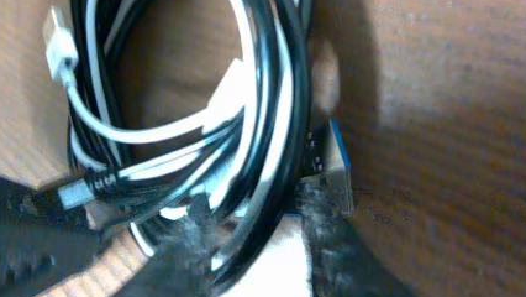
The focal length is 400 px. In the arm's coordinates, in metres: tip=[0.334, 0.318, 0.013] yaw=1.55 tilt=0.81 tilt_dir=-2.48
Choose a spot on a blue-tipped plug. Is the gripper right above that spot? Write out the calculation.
Blue-tipped plug: pixel (337, 166)
Where the gripper would land: (250, 236)
Offset right in the picture ≈ 0.018 m
Offset up in the picture ≈ 0.016 m
Picture right, in the arm's axes = (cos(yaw), sin(yaw)) = (cos(1.55), sin(1.55)) = (0.021, 1.000)
Picture up, in the arm's axes = (-sin(yaw), cos(yaw)) = (-1.000, 0.021)
Move = offset right × picture right + offset up × picture up = 0.018 × (0.021, 1.000) + 0.016 × (-1.000, 0.021) = (-0.016, 0.018) m
Target = tip + move = (0.334, 0.318) + (-0.016, 0.018) = (0.318, 0.336) m
Length of the move = √((-0.016)² + 0.018²) = 0.024 m
Lined up (within 0.02 m)? 0.024 ≥ 0.02, so no
